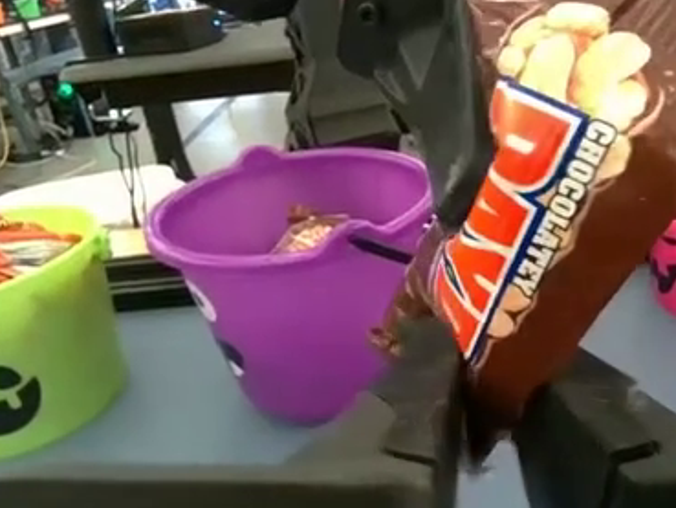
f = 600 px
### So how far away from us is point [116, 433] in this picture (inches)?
15.7

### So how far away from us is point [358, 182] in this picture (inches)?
16.0

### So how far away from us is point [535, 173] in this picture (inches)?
2.8

